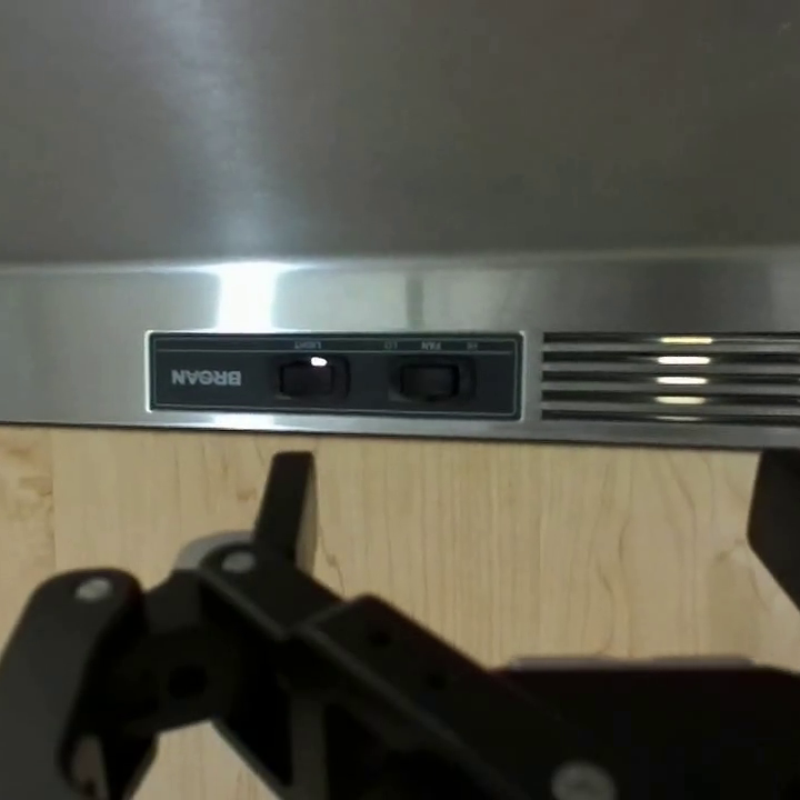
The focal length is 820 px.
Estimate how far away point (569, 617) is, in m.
0.284
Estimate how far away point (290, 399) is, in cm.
30.6
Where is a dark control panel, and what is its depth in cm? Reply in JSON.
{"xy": [368, 381], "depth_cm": 29.6}
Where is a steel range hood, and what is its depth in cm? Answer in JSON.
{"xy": [561, 166], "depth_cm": 22.3}
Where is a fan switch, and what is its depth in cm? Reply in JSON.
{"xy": [430, 383], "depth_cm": 28.8}
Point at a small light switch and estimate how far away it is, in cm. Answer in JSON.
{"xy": [307, 381], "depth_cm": 30.3}
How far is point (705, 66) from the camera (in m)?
0.181
